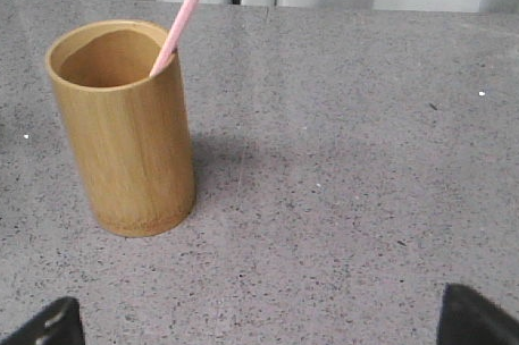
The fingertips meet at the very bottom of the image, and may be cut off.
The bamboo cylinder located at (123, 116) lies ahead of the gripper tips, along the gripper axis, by 214 millimetres.
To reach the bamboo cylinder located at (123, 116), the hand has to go left.
